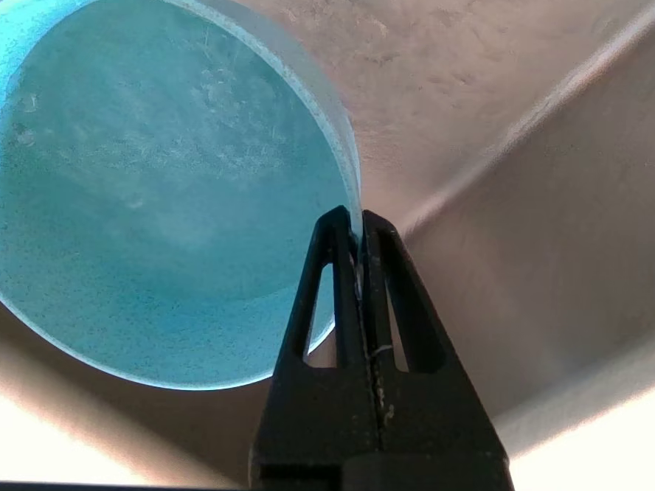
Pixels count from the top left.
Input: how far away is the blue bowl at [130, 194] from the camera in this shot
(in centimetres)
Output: Roughly 17.9 cm.
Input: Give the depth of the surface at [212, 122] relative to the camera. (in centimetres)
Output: The depth is 16.5 cm.
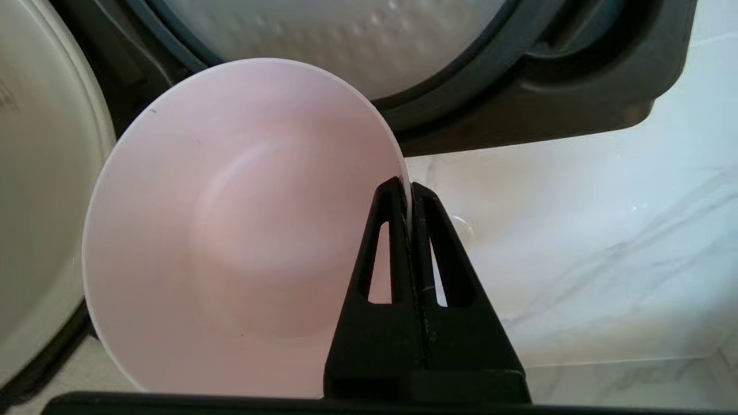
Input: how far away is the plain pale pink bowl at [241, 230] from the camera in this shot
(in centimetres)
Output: Roughly 19.9 cm.
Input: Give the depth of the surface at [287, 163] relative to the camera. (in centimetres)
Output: The depth is 19.4 cm.
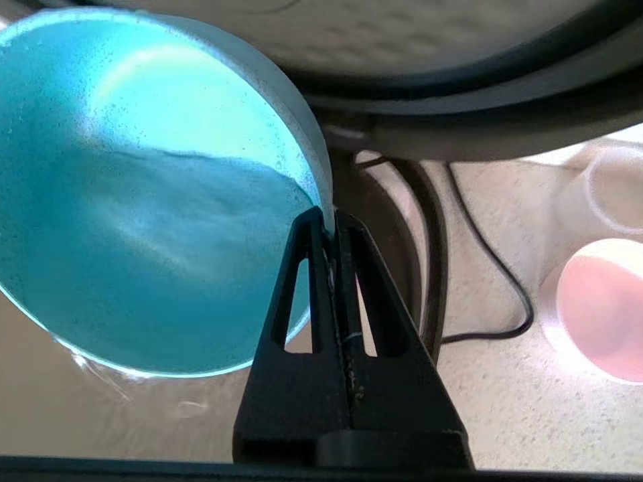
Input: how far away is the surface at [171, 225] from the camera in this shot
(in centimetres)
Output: Roughly 17.8 cm.
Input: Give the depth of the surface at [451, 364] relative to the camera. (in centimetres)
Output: The depth is 42.3 cm.
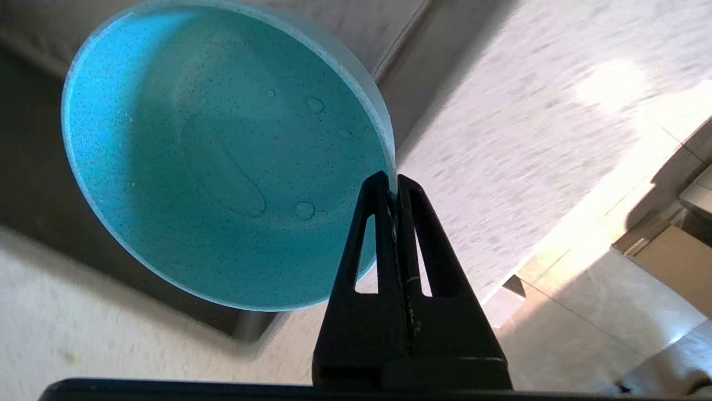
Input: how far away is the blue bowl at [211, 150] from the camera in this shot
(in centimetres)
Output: Roughly 17.7 cm.
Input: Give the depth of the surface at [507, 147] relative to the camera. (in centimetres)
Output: The depth is 18.9 cm.
